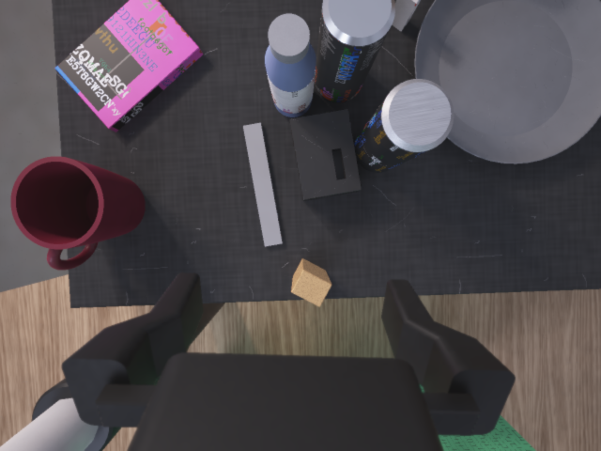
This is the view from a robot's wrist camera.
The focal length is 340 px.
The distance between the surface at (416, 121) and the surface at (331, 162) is 11cm.
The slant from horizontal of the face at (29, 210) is 88°.
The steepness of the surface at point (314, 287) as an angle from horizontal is 0°.
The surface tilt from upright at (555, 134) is 64°.
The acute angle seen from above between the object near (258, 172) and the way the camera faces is 7°.
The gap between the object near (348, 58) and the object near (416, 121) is 3cm.
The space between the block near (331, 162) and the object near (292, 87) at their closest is 1cm.
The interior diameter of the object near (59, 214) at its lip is 7cm.
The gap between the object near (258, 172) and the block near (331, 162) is 3cm.
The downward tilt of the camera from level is 88°.
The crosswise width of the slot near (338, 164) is 1cm.
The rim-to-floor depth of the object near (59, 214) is 9cm.
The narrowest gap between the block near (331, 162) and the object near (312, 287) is 6cm.
